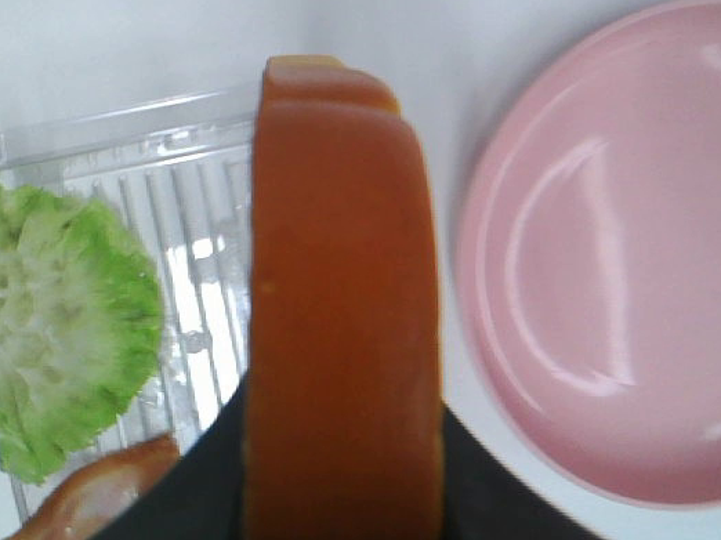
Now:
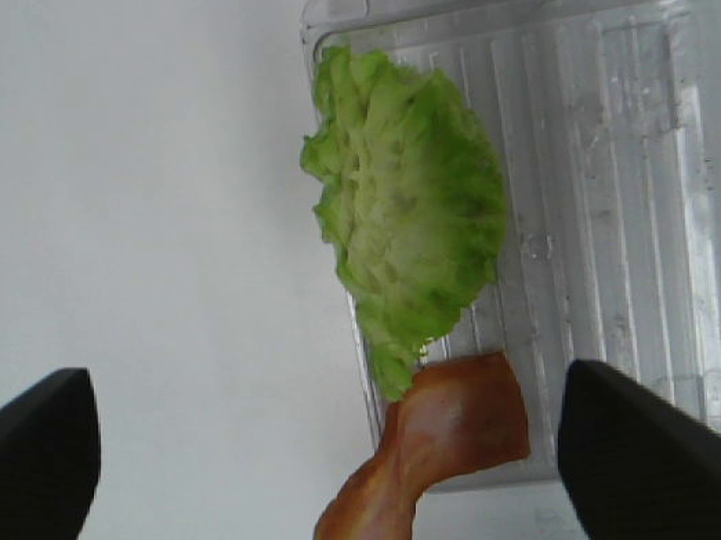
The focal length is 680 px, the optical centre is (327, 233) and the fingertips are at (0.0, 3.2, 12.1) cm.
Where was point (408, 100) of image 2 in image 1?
[65, 224]
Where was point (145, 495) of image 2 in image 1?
out of view
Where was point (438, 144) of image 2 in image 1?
[99, 259]
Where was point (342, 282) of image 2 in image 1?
out of view
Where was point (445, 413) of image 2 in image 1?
[122, 496]
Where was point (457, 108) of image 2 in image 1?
[114, 228]
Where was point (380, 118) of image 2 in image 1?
[37, 241]
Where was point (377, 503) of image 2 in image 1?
out of view
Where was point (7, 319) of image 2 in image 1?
out of view
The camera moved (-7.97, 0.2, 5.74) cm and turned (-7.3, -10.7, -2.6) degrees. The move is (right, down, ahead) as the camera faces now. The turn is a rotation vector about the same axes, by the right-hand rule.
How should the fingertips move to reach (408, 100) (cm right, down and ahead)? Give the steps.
Same point in image 1: (65, 224)
Lens distortion: small
With the camera's turn undone = (65, 224) rotated by (7.3, 10.7, 2.6) degrees = (203, 131)
Parallax in x = 203 - 408 = -205 px
Pixels from centre = 203 - 327 = -124 px
Depth = (focal length * move right - pixels from centre * move ahead) / parallax = (680 * (-7.97) - (-124) * 5.74) / (-205) = (-5419.6 - (-711.76)) / (-205) = -4707.84 / (-205) = 23.0 cm
Right of the camera = (x - centre x) * depth / focal length = (408 - 327) * 23.0 / 680 = 2.7 cm
Down from the camera = (y - centre y) * depth / focal length = (100 - 233) * 23.0 / 680 = -4.5 cm
From the fingertips = (right, down, depth) - fingertips = (2.7, -4.5, 23.0) - (0.0, 3.2, 12.1) = (2.7, -7.7, 10.9) cm
Is that point where the fingertips would close? no
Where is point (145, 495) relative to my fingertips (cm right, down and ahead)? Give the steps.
Same point in image 1: out of view, so can't triangulate
Depth ~ 28.6 cm
Right of the camera = (x - centre x) * depth / focal length = (145 - 327) * 28.6 / 680 = -7.7 cm
Down from the camera = (y - centre y) * depth / focal length = (495 - 233) * 28.6 / 680 = 11.0 cm
From the fingertips = (right, down, depth) - fingertips = (-7.7, 11.0, 28.6) - (0.0, 3.2, 12.1) = (-7.7, 7.8, 16.5) cm
Is that point where the fingertips would close? no
